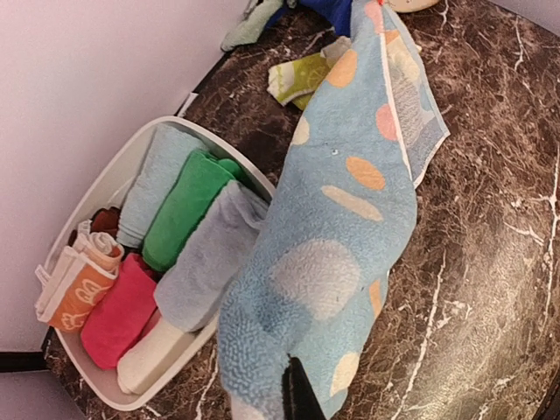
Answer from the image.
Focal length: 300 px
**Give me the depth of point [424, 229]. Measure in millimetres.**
337

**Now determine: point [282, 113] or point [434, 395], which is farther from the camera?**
point [282, 113]

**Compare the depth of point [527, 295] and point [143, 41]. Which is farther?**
point [143, 41]

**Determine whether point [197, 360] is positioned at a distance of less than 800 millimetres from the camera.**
yes

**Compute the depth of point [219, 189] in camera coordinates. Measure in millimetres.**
337

